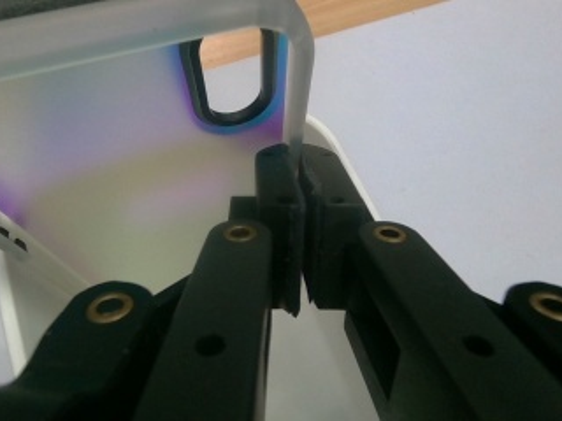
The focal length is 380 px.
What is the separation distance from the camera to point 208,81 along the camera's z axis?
233 millimetres

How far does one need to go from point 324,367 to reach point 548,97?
23.6 cm

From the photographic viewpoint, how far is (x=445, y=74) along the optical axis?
259 millimetres

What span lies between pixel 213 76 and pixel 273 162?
5.88 inches

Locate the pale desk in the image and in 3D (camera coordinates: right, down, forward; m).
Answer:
(510,132), at (0.146, -0.050, 0.247)

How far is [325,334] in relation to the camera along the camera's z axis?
181 mm

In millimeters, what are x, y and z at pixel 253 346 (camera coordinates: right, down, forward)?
(-4, 19, 54)

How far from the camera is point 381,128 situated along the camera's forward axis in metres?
0.236

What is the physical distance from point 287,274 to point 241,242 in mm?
18

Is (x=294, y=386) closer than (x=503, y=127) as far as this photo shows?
Yes

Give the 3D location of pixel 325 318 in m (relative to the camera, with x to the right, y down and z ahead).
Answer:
(0.021, 0.052, 0.184)

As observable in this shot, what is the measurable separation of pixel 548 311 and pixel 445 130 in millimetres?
199

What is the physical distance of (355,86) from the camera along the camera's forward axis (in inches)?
9.67

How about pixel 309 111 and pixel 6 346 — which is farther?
pixel 309 111

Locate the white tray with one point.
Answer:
(7, 307)

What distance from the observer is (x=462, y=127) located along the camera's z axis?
0.802ft

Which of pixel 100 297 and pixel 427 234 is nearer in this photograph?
pixel 100 297

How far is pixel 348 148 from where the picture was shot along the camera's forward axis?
8.95 inches

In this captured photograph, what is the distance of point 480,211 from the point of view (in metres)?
0.223

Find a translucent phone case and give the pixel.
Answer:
[97,149]
